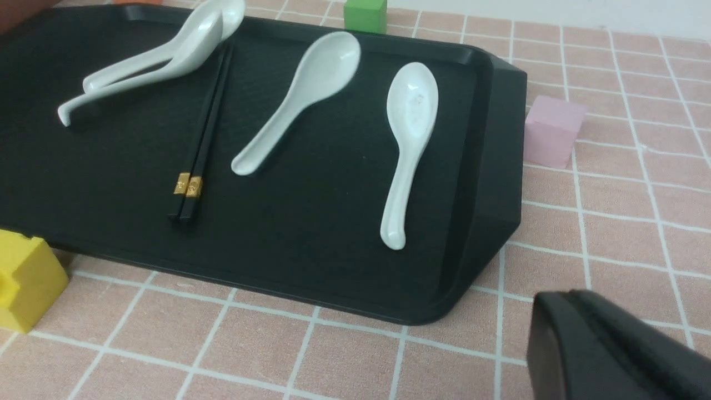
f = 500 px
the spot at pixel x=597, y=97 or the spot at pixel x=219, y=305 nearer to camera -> The spot at pixel x=219, y=305.
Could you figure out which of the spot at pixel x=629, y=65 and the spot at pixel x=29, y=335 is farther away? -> The spot at pixel x=629, y=65.
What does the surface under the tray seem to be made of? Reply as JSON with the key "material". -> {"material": "tile"}
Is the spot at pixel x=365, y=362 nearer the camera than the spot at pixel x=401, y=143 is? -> Yes.
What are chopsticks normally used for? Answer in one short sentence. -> They are used for picking up and eating food.
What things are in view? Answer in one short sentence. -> A black tray holding white spoons and black chopsticks sits on a tiled surface, with yellow, green and pink blocks around it.
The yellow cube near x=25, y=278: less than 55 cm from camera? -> Yes.
